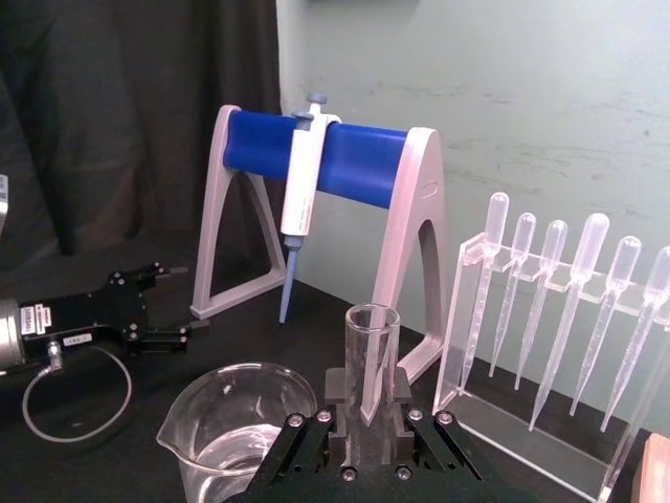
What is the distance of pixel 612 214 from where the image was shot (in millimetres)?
614

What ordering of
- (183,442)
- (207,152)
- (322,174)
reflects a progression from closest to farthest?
(183,442) → (322,174) → (207,152)

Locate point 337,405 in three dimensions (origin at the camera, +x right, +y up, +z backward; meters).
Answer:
(0.001, -0.053, -0.143)

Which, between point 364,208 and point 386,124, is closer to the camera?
point 386,124

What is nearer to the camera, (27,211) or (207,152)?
(27,211)

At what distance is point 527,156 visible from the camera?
2.186 feet

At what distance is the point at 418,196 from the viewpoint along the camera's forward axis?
35.4 cm

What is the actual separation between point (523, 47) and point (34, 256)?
0.86 metres

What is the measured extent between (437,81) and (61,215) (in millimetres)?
698

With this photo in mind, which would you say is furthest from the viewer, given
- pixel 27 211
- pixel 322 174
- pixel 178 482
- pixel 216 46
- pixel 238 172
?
pixel 216 46

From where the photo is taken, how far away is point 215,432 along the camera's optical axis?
0.989 ft

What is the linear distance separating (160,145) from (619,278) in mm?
775

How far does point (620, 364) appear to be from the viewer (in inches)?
26.12

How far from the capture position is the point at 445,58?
0.69m

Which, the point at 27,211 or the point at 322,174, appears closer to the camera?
the point at 322,174

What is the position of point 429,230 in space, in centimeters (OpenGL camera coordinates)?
(9.2, 2.1, -39.7)

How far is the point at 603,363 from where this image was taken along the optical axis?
68.1 centimetres

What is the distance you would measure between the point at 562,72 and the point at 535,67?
39mm

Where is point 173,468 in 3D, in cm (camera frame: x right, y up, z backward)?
(-14.2, -19.1, -36.0)

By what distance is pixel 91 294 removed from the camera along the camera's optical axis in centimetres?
38.3

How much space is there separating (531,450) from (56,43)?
0.83 meters

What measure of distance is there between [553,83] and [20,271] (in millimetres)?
893

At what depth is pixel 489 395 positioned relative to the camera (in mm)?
433
